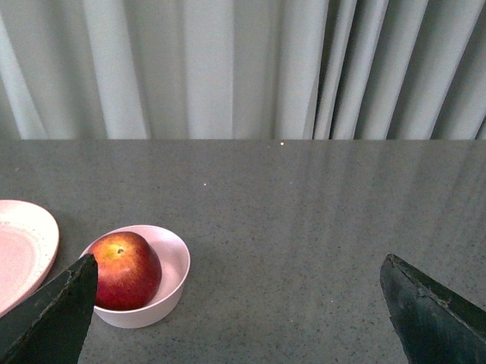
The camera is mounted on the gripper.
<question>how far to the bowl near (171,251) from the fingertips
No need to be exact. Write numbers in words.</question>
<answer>twelve inches</answer>
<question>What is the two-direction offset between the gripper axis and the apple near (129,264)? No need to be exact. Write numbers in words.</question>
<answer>left by three inches, then down by six inches</answer>
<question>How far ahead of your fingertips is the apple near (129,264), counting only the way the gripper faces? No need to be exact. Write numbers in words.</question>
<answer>seven inches</answer>
